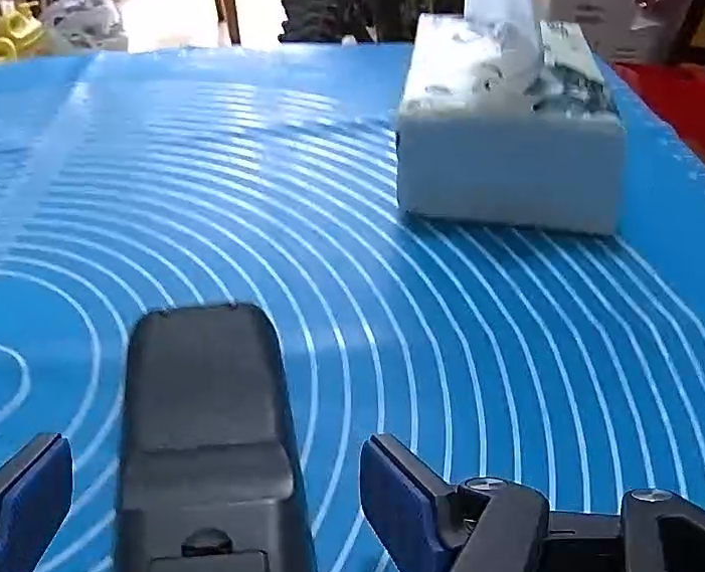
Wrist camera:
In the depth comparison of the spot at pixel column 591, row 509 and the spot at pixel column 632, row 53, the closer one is the spot at pixel column 591, row 509.
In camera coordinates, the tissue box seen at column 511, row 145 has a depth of 28.4 centimetres.
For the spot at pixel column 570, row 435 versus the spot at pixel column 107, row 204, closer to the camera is the spot at pixel column 570, row 435.
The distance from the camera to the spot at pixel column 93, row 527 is 17.8 centimetres.
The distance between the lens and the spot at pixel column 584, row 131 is 27.5 centimetres.
